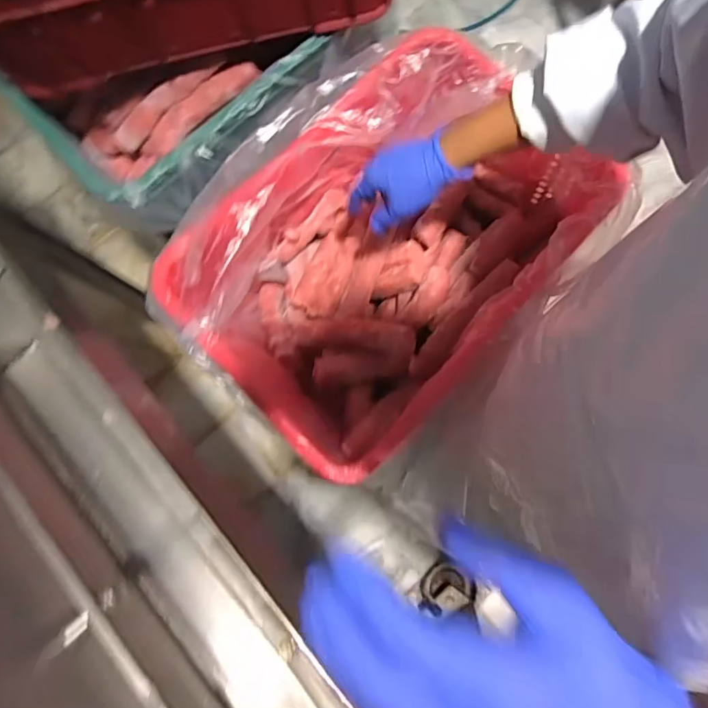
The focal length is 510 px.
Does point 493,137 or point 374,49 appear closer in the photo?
point 493,137

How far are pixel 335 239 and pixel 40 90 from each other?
0.410 m

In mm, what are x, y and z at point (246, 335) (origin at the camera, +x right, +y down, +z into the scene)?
(-137, -31, 704)

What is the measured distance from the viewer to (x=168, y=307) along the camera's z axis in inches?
24.67

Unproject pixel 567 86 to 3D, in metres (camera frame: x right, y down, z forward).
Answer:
(0.166, -0.209, 0.358)

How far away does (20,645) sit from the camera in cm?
35.5

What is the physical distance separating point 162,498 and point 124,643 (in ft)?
0.426

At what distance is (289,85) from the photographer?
0.661 meters

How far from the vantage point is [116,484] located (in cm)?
45.8

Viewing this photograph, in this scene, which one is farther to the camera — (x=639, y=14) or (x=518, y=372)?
(x=518, y=372)

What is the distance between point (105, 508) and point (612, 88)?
51.0 cm

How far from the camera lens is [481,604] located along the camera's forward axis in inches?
46.54

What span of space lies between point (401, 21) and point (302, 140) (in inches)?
45.87

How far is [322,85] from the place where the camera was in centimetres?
59.6

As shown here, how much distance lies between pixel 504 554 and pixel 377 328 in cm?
44.8

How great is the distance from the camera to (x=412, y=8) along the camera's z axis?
1423mm

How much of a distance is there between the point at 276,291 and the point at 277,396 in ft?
0.894

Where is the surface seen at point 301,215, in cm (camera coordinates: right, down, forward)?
(-7.1, -20.2, 72.3)

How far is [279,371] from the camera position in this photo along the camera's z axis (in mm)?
692

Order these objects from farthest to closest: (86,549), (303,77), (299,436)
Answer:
(303,77) > (299,436) > (86,549)

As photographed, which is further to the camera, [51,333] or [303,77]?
[303,77]

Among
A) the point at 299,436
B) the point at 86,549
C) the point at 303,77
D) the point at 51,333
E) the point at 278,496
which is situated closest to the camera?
the point at 86,549

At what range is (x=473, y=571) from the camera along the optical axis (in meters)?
0.249
